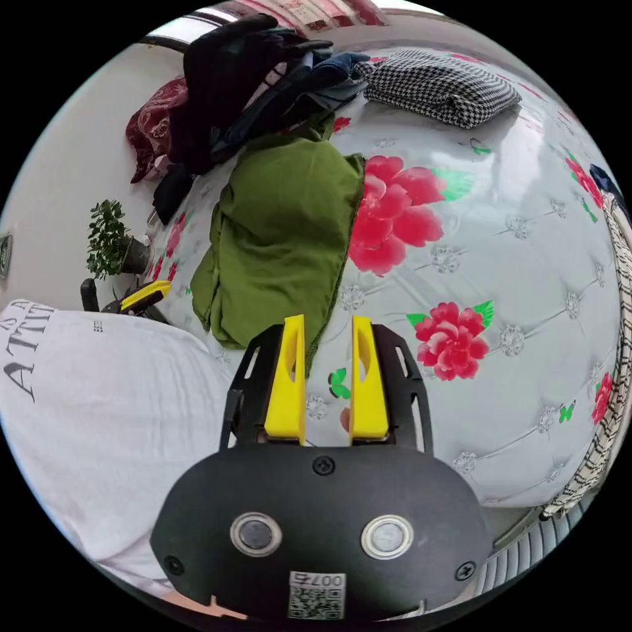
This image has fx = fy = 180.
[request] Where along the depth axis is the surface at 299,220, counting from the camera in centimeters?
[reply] 30.6
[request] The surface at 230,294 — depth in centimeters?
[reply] 38.6
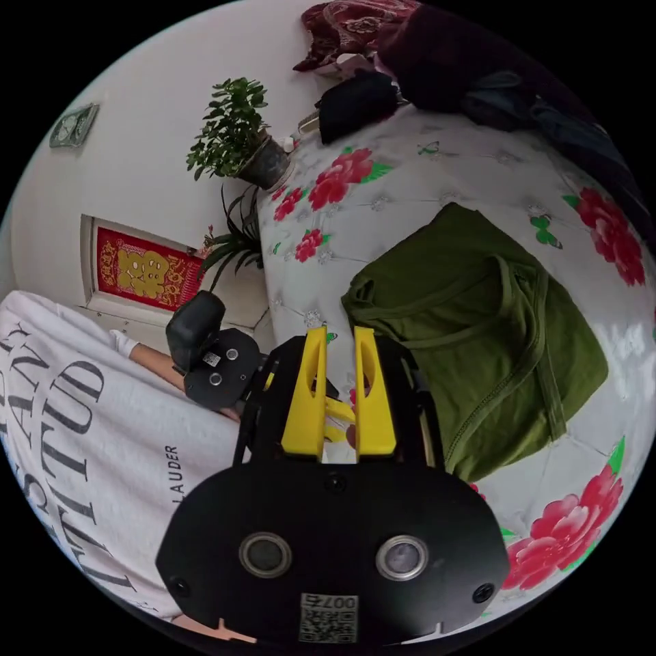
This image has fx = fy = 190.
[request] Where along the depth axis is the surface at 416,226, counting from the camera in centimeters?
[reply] 31.5
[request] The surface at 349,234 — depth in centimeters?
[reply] 42.8
